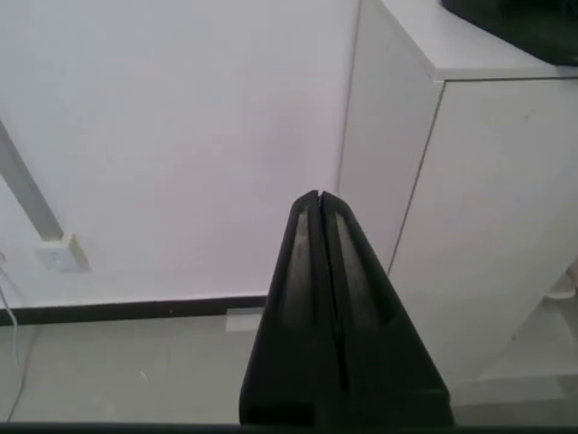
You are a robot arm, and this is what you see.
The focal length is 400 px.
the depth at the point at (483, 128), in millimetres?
Around 367 mm.

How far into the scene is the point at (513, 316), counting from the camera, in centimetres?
Around 63.9 cm.

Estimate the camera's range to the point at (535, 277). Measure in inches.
Around 22.1 in.

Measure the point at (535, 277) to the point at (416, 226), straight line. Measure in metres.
Around 0.251 m.

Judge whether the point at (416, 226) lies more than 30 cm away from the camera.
Yep.

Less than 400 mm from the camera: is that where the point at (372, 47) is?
Nope.

